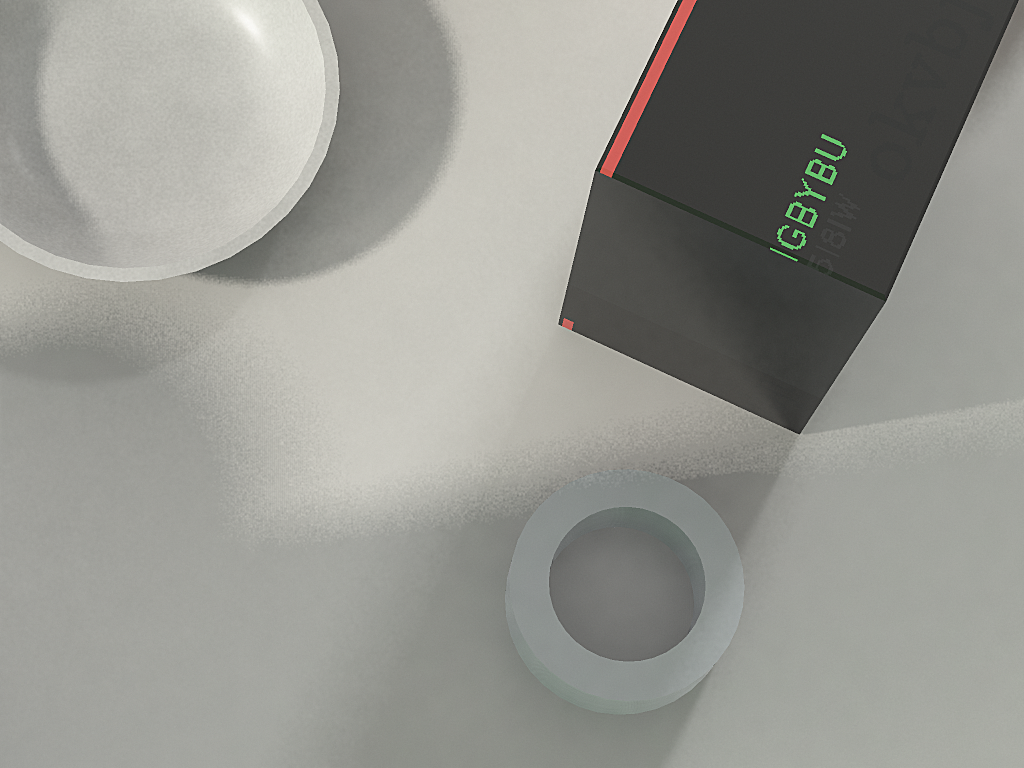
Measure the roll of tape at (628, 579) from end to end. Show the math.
Actual size ≈ 5.0 cm
Edges: (568, 701), (678, 482)
Apparent size = √((678 - 568)² + (701 - 482)²) = 245 px
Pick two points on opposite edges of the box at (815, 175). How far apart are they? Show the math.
Actual size ≈ 5.7 cm
Edges: (631, 95), (920, 222)
Apparent size = √((920 - 631)² + (222 - 95)²) = 316 px
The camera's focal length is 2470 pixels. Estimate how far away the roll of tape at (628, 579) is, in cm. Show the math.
Depth = focal length × actual size / apparent size = 2470 × 5.0 / 245 = 50.4 cm
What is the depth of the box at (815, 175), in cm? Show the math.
Depth = focal length × actual size / apparent size = 2470 × 5.7 / 316 = 44.6 cm
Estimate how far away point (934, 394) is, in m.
0.537
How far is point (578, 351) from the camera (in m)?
0.535
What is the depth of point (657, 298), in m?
0.493
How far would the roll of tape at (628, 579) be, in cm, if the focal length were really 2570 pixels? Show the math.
Depth = focal length × actual size / apparent size = 2570 × 5.0 / 245 = 52.4 cm
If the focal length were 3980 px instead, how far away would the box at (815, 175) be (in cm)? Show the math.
Depth = focal length × actual size / apparent size = 3980 × 5.7 / 316 = 71.8 cm
